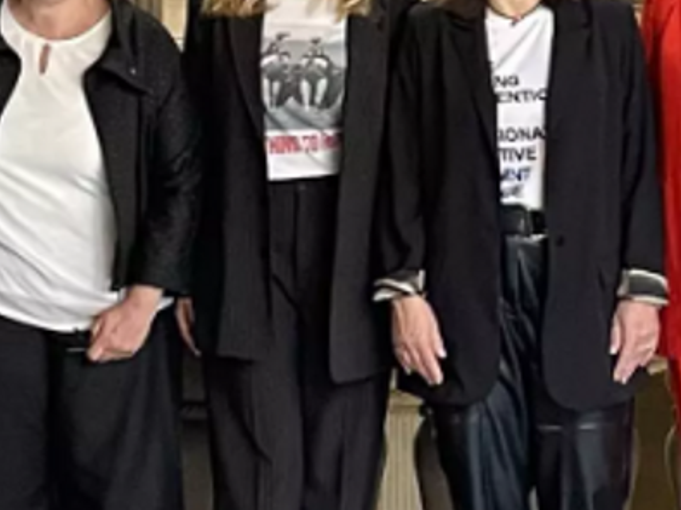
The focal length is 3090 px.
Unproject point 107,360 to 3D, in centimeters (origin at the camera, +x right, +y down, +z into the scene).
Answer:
(-42, 19, 564)

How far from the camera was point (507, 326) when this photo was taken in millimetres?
5426

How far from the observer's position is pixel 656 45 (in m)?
5.49

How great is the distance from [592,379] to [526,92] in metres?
0.52

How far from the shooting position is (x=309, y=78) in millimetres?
5462

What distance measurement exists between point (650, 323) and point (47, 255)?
1.10 m

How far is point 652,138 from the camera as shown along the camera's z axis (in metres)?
5.41

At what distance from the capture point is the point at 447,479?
18.4 feet

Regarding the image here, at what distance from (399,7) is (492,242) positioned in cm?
48

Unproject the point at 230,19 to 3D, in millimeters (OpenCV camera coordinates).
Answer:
(-195, -417, 5490)

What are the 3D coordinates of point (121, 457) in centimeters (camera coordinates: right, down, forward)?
(-40, 37, 569)

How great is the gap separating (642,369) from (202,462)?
117cm

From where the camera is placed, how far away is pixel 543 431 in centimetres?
545

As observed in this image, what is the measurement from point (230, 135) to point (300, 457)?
0.59 metres

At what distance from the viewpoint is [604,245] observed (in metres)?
5.36

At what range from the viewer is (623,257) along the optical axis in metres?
5.40

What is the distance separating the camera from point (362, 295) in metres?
5.49

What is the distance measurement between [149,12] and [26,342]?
704 millimetres
